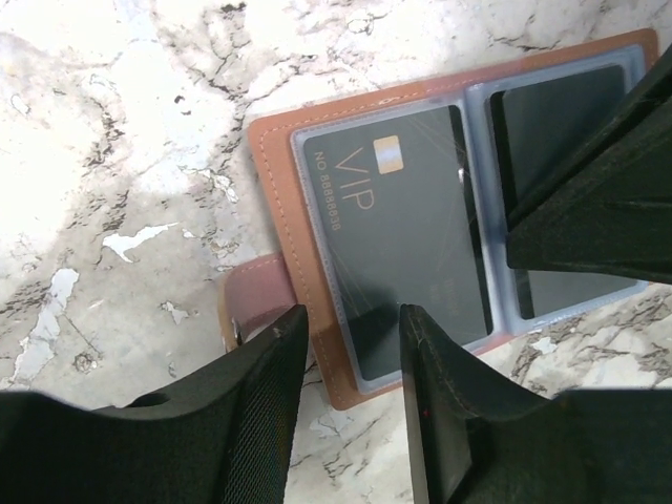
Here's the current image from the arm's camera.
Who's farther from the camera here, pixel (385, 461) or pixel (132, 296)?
pixel (385, 461)
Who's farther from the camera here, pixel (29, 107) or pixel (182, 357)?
pixel (182, 357)
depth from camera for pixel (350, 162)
14.8 cm
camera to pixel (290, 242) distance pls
15.0 cm
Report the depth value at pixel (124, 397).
14.9 cm
